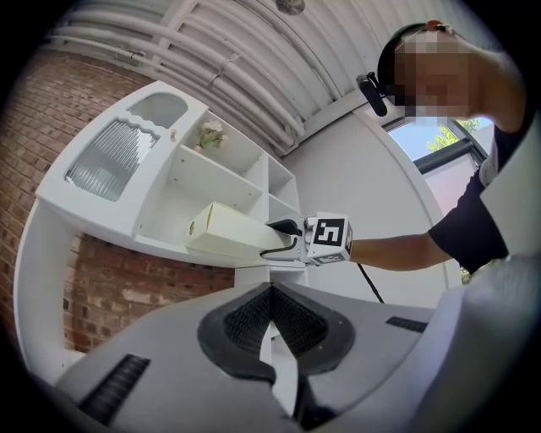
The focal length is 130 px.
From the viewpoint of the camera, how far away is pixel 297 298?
75 millimetres

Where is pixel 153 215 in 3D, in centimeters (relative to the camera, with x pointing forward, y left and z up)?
(40.0, 47.3, 0.6)

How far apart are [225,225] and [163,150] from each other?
321 mm

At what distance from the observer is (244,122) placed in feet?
3.69

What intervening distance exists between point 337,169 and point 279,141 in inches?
29.27

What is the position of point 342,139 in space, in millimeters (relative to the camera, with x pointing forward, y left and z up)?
(1126, -737, 808)

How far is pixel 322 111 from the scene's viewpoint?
4.275 ft

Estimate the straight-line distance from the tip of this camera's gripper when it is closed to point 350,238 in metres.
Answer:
0.18

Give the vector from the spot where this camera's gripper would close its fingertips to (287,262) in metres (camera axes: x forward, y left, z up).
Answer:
(0.445, -0.061, -0.154)

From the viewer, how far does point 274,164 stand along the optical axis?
830 millimetres

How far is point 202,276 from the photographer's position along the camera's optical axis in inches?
21.04

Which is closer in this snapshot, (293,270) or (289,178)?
(293,270)

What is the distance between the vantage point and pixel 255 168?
2.495ft

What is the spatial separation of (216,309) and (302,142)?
1.88m

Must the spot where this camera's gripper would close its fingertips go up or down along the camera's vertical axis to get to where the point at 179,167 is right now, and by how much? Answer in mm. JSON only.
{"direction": "up", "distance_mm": 249}

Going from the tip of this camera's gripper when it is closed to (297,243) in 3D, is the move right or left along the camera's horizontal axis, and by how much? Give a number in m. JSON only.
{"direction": "right", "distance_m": 0.048}

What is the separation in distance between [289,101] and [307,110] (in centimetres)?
26.1

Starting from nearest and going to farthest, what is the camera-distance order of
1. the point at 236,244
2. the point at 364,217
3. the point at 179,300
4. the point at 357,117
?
the point at 236,244, the point at 179,300, the point at 364,217, the point at 357,117

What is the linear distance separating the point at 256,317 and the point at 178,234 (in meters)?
0.55

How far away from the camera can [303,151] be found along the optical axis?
1.48 m

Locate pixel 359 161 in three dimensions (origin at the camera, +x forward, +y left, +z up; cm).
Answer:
(94.1, -76.0, 47.9)

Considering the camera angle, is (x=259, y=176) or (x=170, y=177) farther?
(x=259, y=176)

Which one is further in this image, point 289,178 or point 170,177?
point 289,178

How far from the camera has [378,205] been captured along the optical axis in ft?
2.48

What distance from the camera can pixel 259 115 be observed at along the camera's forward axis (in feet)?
3.38

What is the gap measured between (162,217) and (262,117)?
119.5cm

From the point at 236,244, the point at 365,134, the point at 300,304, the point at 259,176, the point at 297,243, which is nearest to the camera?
the point at 300,304
